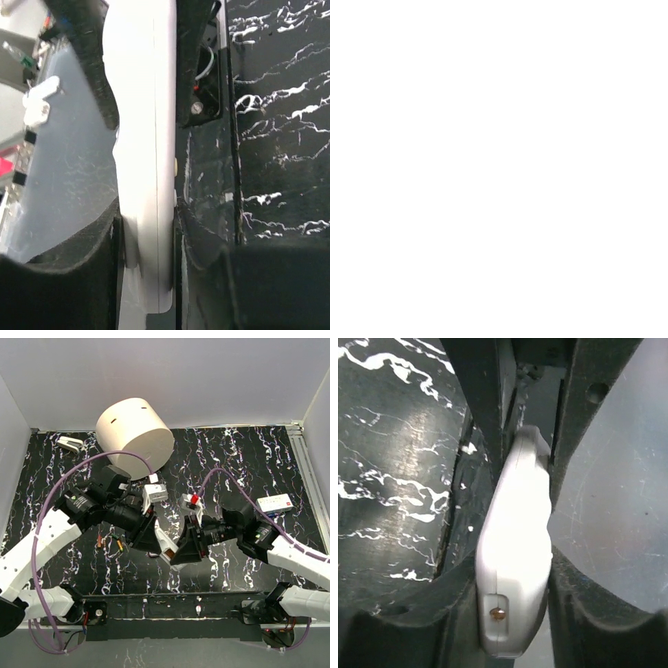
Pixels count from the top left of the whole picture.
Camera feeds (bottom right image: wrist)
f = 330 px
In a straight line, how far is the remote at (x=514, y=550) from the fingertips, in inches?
1.7 in
